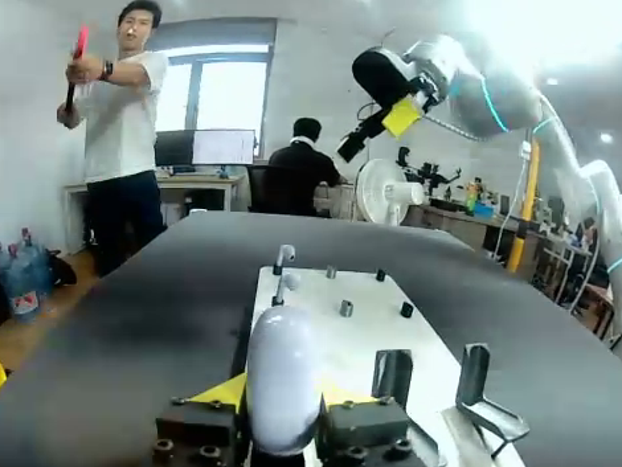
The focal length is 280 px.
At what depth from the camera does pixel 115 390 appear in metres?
0.117

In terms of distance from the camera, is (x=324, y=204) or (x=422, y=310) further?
(x=324, y=204)

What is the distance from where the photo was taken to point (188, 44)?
234.6 centimetres

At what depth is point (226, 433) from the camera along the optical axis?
0.192 ft

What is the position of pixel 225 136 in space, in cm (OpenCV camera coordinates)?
(-74.2, -89.2, 233.2)

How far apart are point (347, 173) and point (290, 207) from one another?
1224 millimetres

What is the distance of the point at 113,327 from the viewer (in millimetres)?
176

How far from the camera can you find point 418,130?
8.793 feet

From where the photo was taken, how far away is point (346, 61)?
256.0 centimetres

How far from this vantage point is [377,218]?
121.5cm

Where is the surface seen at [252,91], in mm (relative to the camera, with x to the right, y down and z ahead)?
(-578, -1527, 2651)

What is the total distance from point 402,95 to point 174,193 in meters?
2.650

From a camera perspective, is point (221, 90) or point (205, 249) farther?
point (221, 90)

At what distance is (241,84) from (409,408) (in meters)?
3.120

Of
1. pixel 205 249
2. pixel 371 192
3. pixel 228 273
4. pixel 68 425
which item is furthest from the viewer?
pixel 371 192

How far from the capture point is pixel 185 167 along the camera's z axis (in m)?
2.283

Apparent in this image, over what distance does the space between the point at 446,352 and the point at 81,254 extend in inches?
117.65

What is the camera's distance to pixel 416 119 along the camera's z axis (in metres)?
0.253

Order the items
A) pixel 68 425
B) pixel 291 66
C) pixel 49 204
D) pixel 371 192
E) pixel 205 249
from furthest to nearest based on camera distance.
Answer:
pixel 291 66, pixel 49 204, pixel 371 192, pixel 205 249, pixel 68 425

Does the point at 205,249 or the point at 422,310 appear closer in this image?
the point at 422,310

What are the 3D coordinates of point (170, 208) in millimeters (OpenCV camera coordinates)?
(-1404, -288, 2550)

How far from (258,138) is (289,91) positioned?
593 mm

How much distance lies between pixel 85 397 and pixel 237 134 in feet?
8.240
